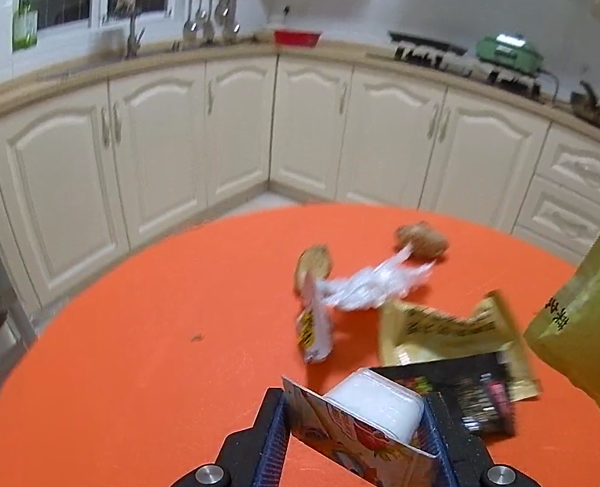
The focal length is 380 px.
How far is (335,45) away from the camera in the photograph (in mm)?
1871

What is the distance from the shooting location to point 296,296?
289mm

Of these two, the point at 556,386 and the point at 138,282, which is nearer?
the point at 556,386

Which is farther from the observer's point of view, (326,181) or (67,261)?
(326,181)

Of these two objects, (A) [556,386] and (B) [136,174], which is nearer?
(A) [556,386]

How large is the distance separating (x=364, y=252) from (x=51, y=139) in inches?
44.20

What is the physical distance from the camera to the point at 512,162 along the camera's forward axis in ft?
4.193

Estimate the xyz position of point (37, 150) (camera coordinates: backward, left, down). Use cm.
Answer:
(-97.9, 80.6, -31.7)

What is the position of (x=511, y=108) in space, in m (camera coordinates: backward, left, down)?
(-1.210, -0.730, -0.518)

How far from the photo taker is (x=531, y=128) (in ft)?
3.906

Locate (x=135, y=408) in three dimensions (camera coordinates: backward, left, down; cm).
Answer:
(-19.7, 9.8, 8.9)

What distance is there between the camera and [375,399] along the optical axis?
4.61 inches

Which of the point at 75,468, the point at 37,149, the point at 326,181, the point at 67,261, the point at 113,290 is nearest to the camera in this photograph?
the point at 75,468

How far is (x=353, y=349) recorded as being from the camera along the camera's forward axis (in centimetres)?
24.7

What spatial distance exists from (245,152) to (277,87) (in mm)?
341

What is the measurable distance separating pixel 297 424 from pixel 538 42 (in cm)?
200.6

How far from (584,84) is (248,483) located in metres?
1.516

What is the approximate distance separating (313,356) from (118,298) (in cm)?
15.7

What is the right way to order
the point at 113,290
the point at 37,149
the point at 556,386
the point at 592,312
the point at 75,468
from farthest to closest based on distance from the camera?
the point at 37,149
the point at 113,290
the point at 556,386
the point at 75,468
the point at 592,312

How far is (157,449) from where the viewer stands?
17.5 cm

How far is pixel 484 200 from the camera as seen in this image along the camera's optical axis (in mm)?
1403

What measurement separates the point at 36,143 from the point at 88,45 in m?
0.759

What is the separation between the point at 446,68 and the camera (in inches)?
55.88
